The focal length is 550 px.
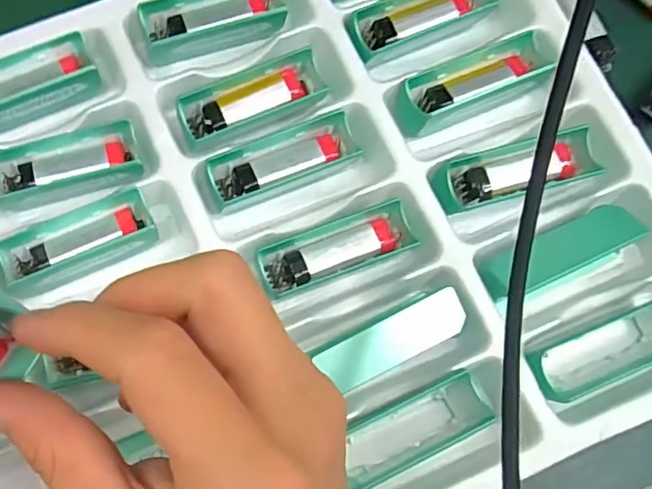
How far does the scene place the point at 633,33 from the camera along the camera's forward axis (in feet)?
1.274

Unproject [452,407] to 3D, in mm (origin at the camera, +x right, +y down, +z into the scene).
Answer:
(62, 84, 290)

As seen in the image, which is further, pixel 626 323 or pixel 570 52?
pixel 626 323

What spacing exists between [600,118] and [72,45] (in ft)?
0.936

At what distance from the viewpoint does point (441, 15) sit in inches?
13.43

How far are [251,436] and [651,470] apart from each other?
279 millimetres

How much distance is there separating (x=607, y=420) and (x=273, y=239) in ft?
0.589

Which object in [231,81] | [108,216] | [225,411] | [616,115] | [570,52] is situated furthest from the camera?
[616,115]

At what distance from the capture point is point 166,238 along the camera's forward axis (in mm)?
289

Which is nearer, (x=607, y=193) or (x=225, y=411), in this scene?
(x=225, y=411)

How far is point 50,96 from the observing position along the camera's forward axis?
0.283 meters

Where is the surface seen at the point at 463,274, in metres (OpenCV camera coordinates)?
(0.065, 0.017, 0.293)

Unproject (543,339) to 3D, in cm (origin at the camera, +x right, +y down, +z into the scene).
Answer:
(10.2, 4.8, 28.8)

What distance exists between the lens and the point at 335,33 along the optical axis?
319 millimetres

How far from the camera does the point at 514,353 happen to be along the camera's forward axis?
22.0cm

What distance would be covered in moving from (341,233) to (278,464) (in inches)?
7.29

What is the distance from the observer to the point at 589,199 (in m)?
0.322

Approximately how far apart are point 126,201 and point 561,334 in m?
0.228

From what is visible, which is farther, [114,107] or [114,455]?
[114,107]

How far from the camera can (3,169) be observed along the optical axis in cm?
26.6

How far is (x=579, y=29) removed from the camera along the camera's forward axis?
0.714 feet

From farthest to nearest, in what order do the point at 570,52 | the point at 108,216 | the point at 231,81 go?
the point at 231,81 > the point at 108,216 > the point at 570,52

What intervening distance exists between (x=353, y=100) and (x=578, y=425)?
0.643ft
